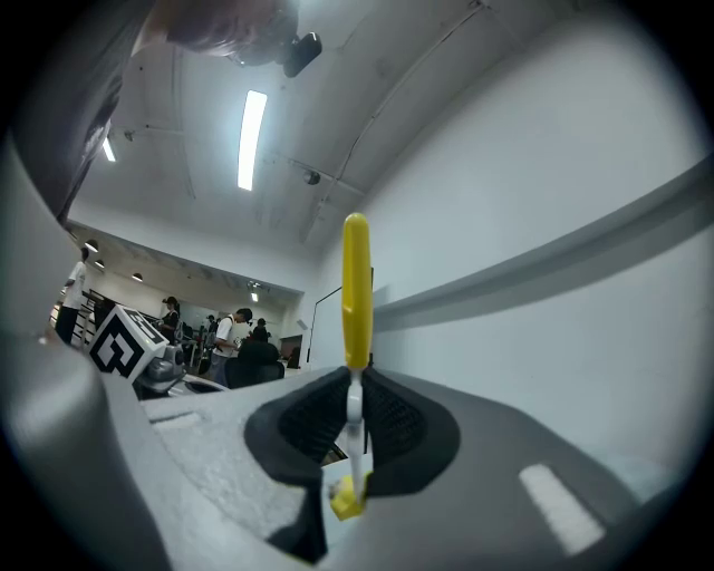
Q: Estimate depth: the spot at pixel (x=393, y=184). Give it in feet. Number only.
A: 5.8
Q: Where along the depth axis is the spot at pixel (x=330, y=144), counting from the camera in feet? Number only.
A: 5.8
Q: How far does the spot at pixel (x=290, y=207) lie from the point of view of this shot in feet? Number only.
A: 9.2
